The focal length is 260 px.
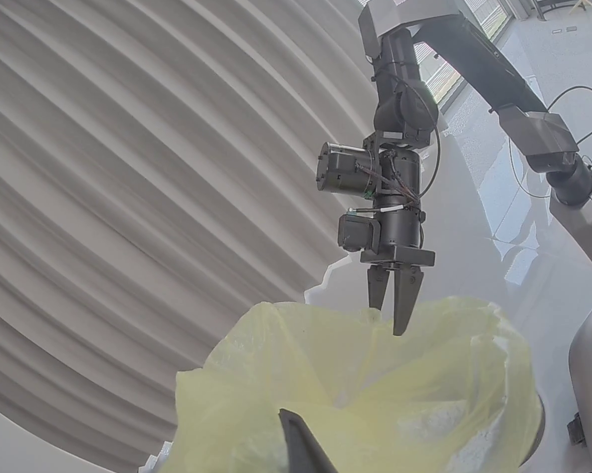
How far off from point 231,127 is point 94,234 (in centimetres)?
83.7

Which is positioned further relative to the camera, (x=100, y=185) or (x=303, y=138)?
(x=303, y=138)

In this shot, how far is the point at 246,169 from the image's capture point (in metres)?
1.248

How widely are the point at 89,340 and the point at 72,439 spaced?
2.934 ft

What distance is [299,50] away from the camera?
122.8 centimetres

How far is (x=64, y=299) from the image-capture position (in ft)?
3.302

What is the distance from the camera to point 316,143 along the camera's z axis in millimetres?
1359

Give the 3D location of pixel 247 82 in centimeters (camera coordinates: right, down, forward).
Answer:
(-22.2, -76.4, 119.2)

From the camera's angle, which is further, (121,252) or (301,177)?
(301,177)

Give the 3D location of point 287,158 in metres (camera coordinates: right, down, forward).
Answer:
(-0.041, -0.396, 1.316)

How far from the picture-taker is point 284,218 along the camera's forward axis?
1388mm

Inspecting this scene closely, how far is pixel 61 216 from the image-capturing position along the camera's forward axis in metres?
0.943

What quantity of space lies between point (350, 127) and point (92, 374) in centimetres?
197.8

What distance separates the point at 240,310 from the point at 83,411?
1218mm

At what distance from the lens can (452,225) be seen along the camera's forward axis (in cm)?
112.7

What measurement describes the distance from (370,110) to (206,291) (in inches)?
53.09

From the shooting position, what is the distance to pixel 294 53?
1.176 meters

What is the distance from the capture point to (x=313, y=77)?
123.8 centimetres

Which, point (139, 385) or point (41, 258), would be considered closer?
point (41, 258)

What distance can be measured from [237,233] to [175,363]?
0.836m

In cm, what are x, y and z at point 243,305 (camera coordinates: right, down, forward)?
(-28.6, 37.5, 135.6)
